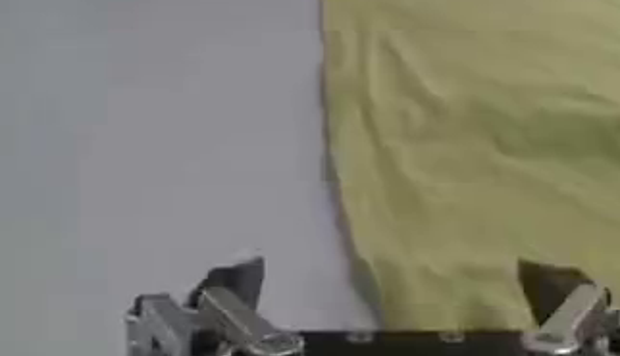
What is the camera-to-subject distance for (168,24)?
441 mm

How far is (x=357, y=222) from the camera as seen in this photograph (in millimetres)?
274

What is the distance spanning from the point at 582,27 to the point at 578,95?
10.5 centimetres

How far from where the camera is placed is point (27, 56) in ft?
1.311

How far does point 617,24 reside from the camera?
0.446m

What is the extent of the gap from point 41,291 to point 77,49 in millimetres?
209

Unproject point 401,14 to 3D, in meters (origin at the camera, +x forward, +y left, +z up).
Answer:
(0.455, -0.068, 0.120)

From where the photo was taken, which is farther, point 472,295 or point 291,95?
point 291,95

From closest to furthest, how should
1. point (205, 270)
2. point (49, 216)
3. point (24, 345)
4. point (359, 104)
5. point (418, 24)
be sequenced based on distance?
point (24, 345) < point (205, 270) < point (49, 216) < point (359, 104) < point (418, 24)

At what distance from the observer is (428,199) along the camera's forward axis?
0.287 m

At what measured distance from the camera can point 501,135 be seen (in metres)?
0.329

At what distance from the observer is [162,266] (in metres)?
0.258

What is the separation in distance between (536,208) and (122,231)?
0.590ft

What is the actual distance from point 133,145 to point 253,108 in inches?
2.63

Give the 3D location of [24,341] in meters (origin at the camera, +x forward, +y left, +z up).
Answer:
(0.231, 0.097, -0.055)

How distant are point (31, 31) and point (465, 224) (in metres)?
0.319

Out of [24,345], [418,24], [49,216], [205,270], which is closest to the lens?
[24,345]

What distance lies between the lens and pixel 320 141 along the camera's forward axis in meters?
0.326

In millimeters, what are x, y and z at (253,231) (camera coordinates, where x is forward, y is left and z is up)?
(273, 23, -22)

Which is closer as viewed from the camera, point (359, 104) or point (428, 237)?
point (428, 237)

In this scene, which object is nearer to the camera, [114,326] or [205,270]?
[114,326]

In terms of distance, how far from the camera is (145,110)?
35.0cm

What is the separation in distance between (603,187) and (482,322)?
0.366 feet
